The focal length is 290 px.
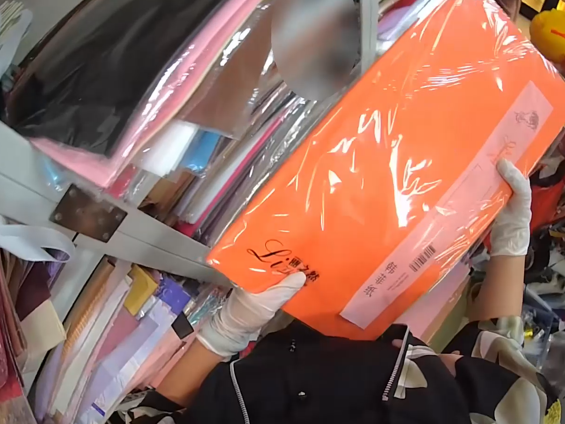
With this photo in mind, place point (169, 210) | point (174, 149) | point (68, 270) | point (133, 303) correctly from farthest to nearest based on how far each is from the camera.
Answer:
point (169, 210), point (133, 303), point (68, 270), point (174, 149)

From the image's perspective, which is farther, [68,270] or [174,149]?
[68,270]

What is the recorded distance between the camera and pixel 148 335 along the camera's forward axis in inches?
18.15

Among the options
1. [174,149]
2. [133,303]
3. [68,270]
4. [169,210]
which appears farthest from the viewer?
[169,210]

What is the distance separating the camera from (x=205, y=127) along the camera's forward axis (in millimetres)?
213

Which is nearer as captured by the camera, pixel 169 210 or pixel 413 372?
pixel 413 372

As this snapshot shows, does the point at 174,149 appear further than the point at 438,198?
No

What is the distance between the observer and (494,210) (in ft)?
1.07

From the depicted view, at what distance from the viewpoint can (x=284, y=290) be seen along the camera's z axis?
0.32 meters

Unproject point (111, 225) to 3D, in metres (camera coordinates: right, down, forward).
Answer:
(-0.207, 0.016, 0.304)

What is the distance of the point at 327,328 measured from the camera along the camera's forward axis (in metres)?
0.36

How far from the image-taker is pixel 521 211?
30.6cm

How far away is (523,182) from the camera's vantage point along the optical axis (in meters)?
0.29

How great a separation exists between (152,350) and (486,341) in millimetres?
542

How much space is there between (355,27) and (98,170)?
550 millimetres

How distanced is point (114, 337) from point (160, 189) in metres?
0.28

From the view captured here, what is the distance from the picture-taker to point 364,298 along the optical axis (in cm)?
36.5

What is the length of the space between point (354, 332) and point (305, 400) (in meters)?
0.19

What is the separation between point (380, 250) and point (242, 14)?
31.6cm

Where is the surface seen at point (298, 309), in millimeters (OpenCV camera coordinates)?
(20, 124, 348)

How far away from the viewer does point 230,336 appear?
0.34 metres

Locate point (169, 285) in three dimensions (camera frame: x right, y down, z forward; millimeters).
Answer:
(-207, 133, 482)

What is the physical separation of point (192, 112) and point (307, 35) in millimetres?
407
